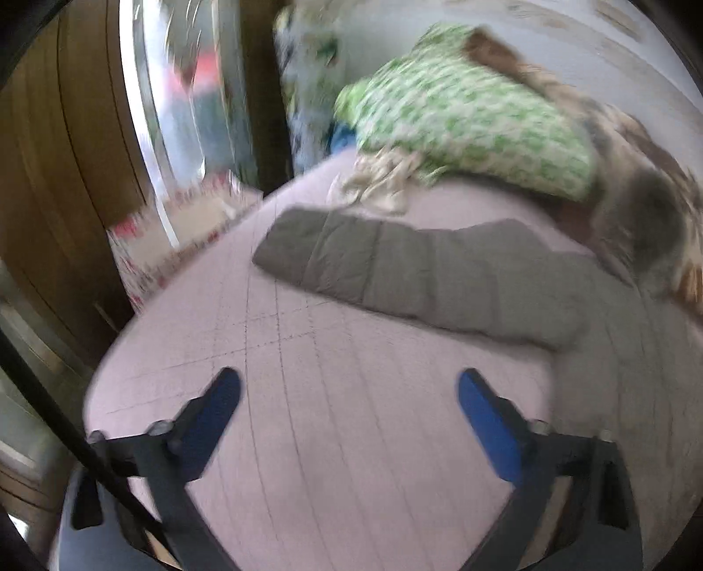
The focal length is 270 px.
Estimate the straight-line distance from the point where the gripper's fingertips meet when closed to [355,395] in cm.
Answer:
11.7

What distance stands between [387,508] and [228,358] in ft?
0.69

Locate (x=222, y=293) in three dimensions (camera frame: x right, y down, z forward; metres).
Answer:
(-0.163, 0.000, 0.321)

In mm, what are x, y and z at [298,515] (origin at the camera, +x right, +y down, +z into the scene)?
(-40, 174, 156)

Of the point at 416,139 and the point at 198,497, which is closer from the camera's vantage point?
the point at 198,497

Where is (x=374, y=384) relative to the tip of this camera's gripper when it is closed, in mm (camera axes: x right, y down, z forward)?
(23, 49, 110)

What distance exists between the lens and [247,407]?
0.725ft

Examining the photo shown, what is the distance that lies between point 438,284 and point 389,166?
305 millimetres

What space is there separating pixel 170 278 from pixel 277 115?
2.191 ft

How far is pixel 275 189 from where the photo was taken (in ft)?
2.92

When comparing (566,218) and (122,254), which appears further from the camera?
(566,218)

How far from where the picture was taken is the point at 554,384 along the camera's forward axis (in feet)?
0.67

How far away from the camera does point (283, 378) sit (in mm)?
243

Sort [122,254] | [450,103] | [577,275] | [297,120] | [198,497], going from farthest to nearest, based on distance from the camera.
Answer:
1. [297,120]
2. [450,103]
3. [122,254]
4. [577,275]
5. [198,497]

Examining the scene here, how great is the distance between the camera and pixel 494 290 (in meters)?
0.27

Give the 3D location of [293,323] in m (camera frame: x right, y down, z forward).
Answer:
(-0.061, 0.032, 0.288)

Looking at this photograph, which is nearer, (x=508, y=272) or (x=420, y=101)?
(x=508, y=272)

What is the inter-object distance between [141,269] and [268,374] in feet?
0.98

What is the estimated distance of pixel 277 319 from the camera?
0.29 metres

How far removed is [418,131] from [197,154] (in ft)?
1.94

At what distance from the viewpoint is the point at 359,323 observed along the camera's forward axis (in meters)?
0.29

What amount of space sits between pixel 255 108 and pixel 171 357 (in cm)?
76.4

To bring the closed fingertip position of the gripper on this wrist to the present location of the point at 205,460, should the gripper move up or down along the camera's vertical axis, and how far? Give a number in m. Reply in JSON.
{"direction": "down", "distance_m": 0.022}

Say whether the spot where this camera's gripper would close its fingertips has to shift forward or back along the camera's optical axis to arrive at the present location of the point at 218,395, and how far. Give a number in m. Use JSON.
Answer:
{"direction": "back", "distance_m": 0.043}

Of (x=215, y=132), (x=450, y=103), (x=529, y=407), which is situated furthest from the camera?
(x=215, y=132)

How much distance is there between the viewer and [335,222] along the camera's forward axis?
1.224 feet

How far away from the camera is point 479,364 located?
0.823 feet
